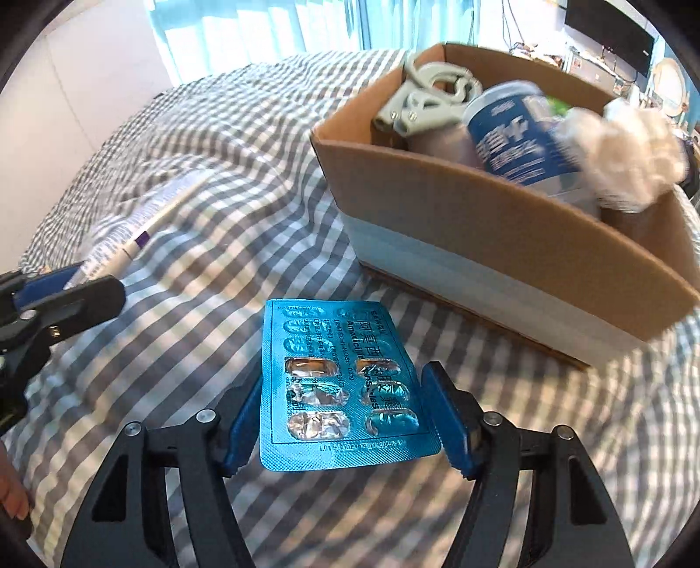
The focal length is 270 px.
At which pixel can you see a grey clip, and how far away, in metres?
(429,96), 0.130 metres

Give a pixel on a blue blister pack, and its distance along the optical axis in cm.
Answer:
(337, 380), 10.1 cm

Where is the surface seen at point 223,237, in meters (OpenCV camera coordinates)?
(-0.089, -0.040, 0.173)

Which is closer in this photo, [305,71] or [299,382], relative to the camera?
[299,382]

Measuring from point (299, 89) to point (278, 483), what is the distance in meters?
0.473

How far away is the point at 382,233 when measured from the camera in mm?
130

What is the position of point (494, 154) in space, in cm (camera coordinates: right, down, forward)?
(7.9, -7.6, 11.7)

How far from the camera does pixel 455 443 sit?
70mm

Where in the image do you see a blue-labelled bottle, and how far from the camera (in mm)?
(516,136), 101 mm

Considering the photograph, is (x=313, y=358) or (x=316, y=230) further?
(x=316, y=230)

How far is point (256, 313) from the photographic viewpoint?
0.559ft

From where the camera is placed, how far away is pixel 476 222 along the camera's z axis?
0.088m

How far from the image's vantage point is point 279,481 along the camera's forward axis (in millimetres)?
122

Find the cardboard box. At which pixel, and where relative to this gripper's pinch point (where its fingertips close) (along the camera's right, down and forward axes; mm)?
[481, 206], offset (44, -66, -49)

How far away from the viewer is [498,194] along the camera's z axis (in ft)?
0.237

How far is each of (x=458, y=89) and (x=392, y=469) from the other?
258mm

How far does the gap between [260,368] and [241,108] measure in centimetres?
31.9

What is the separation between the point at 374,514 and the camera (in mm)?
113

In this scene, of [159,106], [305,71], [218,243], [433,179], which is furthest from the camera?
[159,106]

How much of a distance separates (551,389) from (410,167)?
14.7 centimetres

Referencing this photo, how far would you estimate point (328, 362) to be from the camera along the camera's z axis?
108mm
